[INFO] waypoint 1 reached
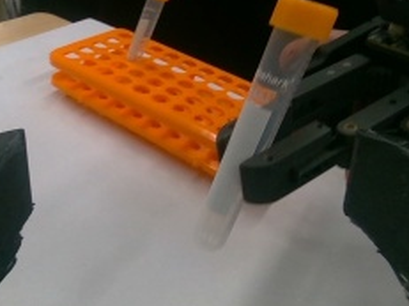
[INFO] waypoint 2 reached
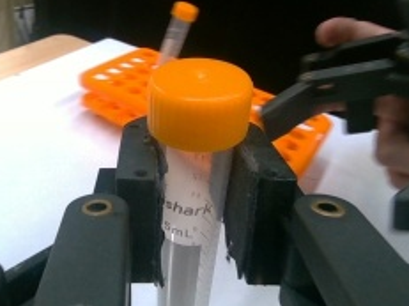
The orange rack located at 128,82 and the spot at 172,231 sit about 0.320 m from each other.
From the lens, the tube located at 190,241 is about 0.103 m away.
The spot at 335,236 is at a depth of 0.071 m.
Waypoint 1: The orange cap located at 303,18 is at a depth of 0.136 m.
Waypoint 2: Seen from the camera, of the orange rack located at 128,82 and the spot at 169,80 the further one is the orange rack located at 128,82.
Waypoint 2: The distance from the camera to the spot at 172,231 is 0.101 m.
